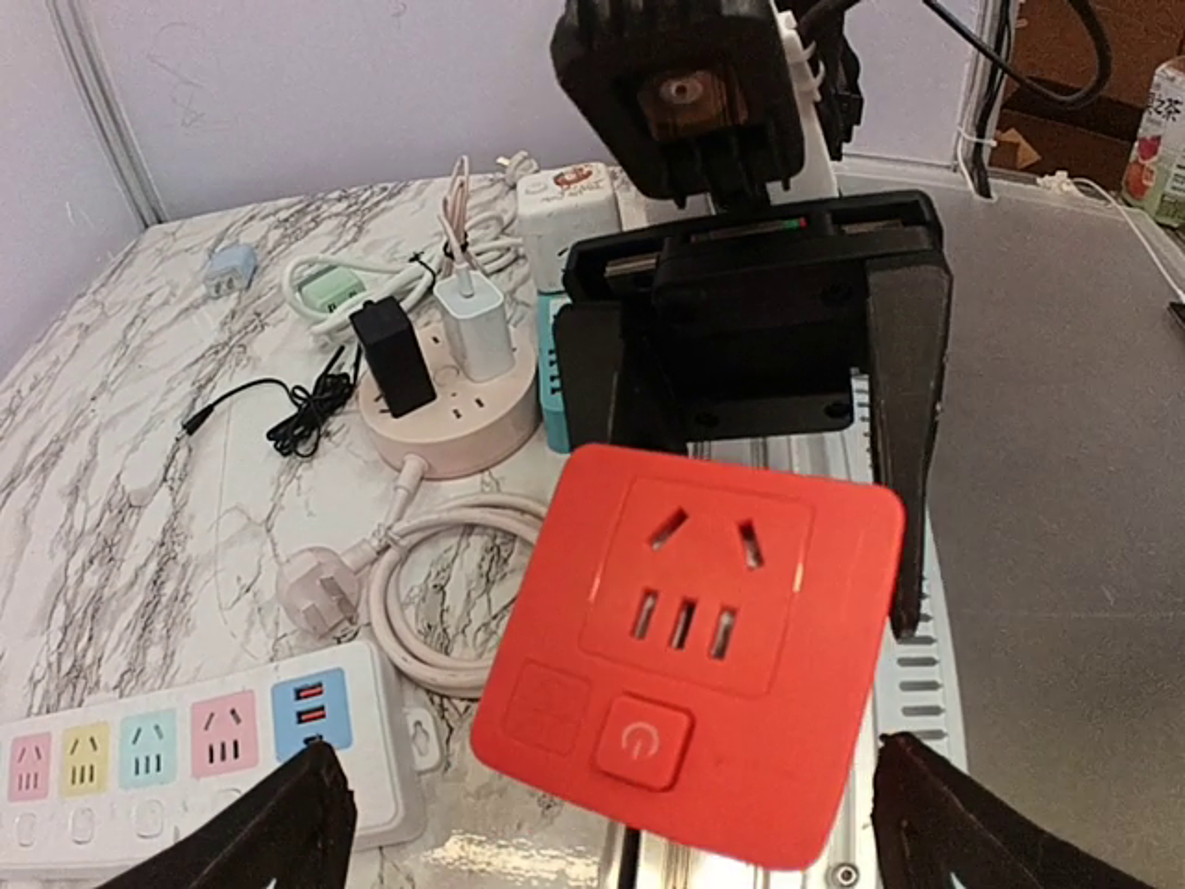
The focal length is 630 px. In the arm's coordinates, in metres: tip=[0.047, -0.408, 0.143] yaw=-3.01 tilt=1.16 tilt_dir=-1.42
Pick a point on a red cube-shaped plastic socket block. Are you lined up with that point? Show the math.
Red cube-shaped plastic socket block: pixel (680, 680)
Going straight down, the gripper lands at: (609, 783)
Offset right in the image ~ 0.013 m
Offset up in the image ~ 0.012 m
Image right, in the arm's axes = (cos(yaw), sin(yaw)) = (cos(-3.01), sin(-3.01)) = (-0.991, -0.131)
Image up, in the arm's axes = (-sin(yaw), cos(yaw)) = (0.131, -0.991)
Move = offset right * image right + offset up * image up = 0.013 * (-0.991, -0.131) + 0.012 * (0.131, -0.991) = (-0.011, -0.014) m
New position = tip + move = (0.047, -0.408) + (-0.011, -0.014) = (0.036, -0.422) m
Distance to move = sqrt((-0.011)**2 + (-0.014)**2) = 0.018 m
Lined up (within 0.02 m)? 0.018 < 0.02, so yes
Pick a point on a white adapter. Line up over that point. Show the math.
White adapter: pixel (565, 204)
Going straight down, the gripper lands at: (609, 783)
Offset right in the image ~ -0.022 m
Offset up in the image ~ 0.297 m
Image right, in the arm's axes = (cos(yaw), sin(yaw)) = (cos(-3.01), sin(-3.01)) = (-0.991, -0.131)
Image up, in the arm's axes = (-sin(yaw), cos(yaw)) = (0.131, -0.991)
Move = offset right * image right + offset up * image up = -0.022 * (-0.991, -0.131) + 0.297 * (0.131, -0.991) = (0.061, -0.291) m
New position = tip + move = (0.047, -0.408) + (0.061, -0.291) = (0.108, -0.699) m
Distance to move = sqrt(0.061**2 + (-0.291)**2) = 0.297 m
Lined up already (within 0.02 m)? 0.297 >= 0.02, so no
